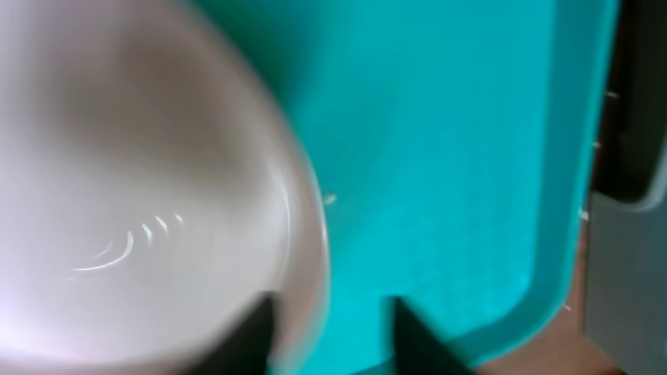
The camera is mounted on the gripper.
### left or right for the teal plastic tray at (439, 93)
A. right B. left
A

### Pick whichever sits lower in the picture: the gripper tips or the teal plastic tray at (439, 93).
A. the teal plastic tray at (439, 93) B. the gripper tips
B

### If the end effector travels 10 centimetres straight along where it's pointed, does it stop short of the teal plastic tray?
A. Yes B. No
B

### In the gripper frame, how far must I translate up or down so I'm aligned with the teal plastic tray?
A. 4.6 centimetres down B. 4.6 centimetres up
B

